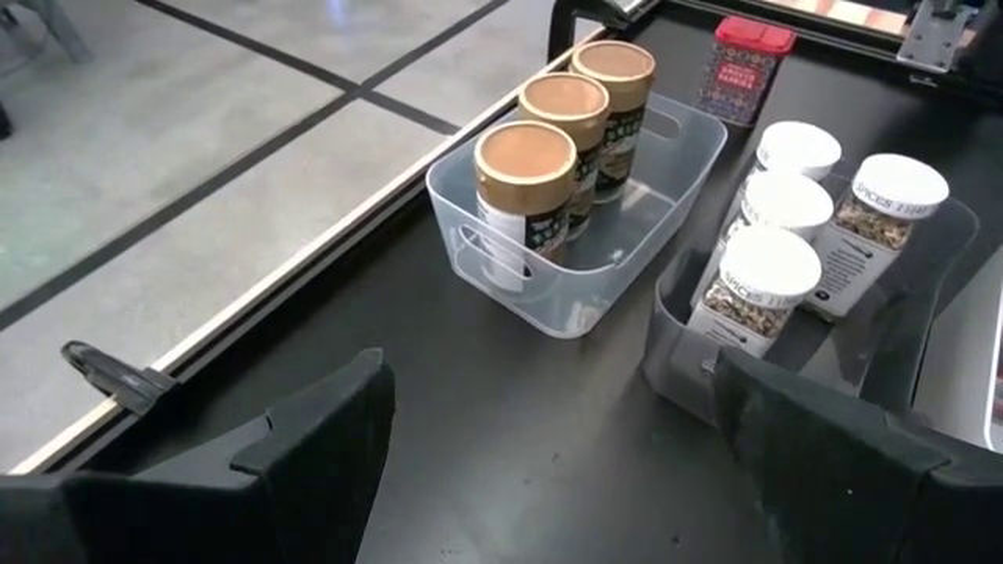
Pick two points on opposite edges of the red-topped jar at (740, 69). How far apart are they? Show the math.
True size: about 6.1 cm
Opposite edges: (711, 59), (772, 80)
Size in the image = sqrt((772 - 711)^2 + (80 - 59)^2) = 65 px
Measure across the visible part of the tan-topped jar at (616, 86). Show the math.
True size: about 9.5 cm
Opposite edges: (608, 41), (631, 167)
Size in the image = sqrt((631 - 608)^2 + (167 - 41)^2) = 128 px
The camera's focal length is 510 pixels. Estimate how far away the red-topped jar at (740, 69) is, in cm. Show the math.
Distance from the camera = focal length * true size / size in the image = 510 * 6.1 / 65 = 47.9 cm
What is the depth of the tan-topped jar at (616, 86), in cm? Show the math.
Distance from the camera = focal length * true size / size in the image = 510 * 9.5 / 128 = 37.9 cm
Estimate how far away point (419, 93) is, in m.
2.017
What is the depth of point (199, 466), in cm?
5.9
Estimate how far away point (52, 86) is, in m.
2.031
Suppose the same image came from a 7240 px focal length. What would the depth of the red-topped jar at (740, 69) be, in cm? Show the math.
Distance from the camera = focal length * true size / size in the image = 7240 * 6.1 / 65 = 679.4 cm
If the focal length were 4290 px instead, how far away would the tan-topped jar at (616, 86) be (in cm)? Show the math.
Distance from the camera = focal length * true size / size in the image = 4290 * 9.5 / 128 = 318.4 cm
